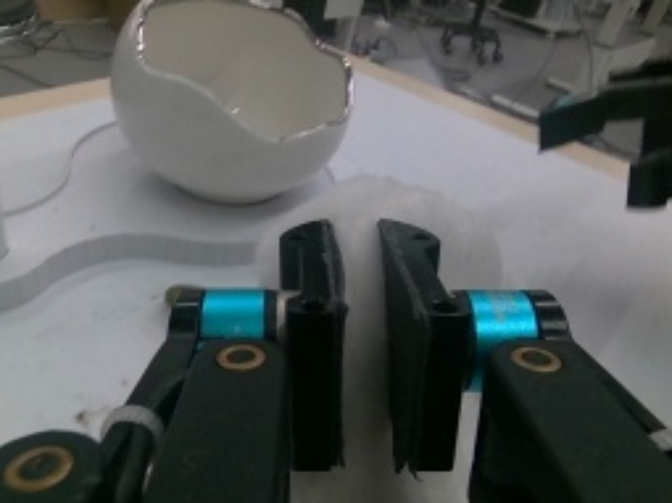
Prompt: Is the distance from the camera to point column 636, row 288 smaller than the distance from the camera to point column 546, row 40?
A. No
B. Yes
Response: B. Yes

Prompt: Work out which of point column 67, row 64 and point column 307, row 348 is closer to the camera.
A. point column 307, row 348
B. point column 67, row 64
Response: A. point column 307, row 348

Prompt: From this vantage point, how far off is point column 249, row 146?
A. 44.1 centimeters
B. 69.1 centimeters
C. 28.2 centimeters
Response: C. 28.2 centimeters

Prompt: Checking: how far is point column 301, row 72 from my camera right now?
A. 62.3 centimeters
B. 35.7 centimeters
C. 108.6 centimeters
D. 189.3 centimeters
Response: B. 35.7 centimeters

Prompt: What's the camera depth reading for point column 391, row 354?
A. 9.9 centimeters
B. 4.5 centimeters
Response: A. 9.9 centimeters

Prompt: Now find how far point column 307, row 348 is from point column 546, row 40.
A. 914.9 centimeters
B. 453.7 centimeters
C. 1845.1 centimeters
Response: B. 453.7 centimeters

Prompt: Please give distance of point column 636, row 288 from point column 67, row 64.
A. 228.2 centimeters
B. 384.8 centimeters
Response: A. 228.2 centimeters

Prompt: How far off is point column 249, row 146 from point column 391, row 354?
A. 12.2 centimeters
B. 20.2 centimeters
Response: B. 20.2 centimeters

